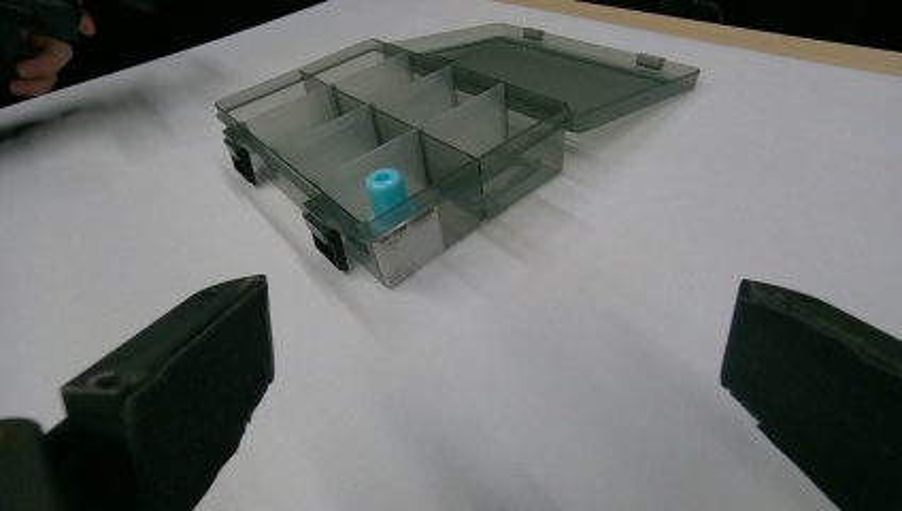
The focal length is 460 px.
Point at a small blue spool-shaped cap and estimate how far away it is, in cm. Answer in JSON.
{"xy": [386, 190], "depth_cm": 21.7}
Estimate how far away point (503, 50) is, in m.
0.408
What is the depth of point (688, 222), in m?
0.226
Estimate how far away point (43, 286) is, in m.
0.261
